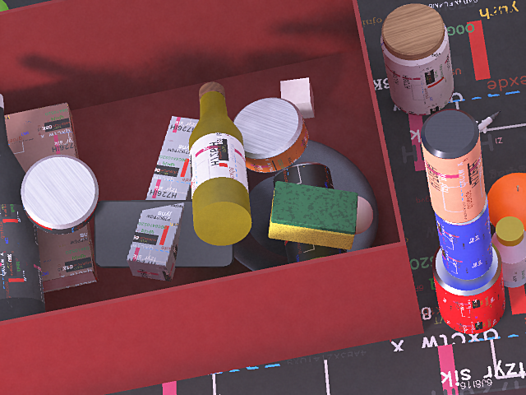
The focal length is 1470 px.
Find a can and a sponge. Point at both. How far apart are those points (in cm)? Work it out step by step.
Can: at (454, 164), depth: about 133.5 cm
Sponge: at (313, 215), depth: about 154.1 cm
Offset in the image plane: about 13.0 cm
Depth offset = 154.1 - 133.5 = 20.6 cm
Distance = sqrt(offset in the image plane^2 + depth offset^2) = sqrt(13.0^2 + 20.6^2) = 24.4 cm
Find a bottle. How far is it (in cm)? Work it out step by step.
Position in the image: (218, 173)
Opposite edges: (189, 165), (245, 162)
Span in the image = sqrt((245 - 189)^2 + (165 - 162)^2) = 56 px
Actual span: about 6.0 cm
Depth = focal length * actual span / span in the image = 1470 * 6.0 / 56 = 157.5 cm
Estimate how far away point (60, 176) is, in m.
1.622
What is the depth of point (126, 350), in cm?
159.1
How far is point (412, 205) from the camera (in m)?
1.733
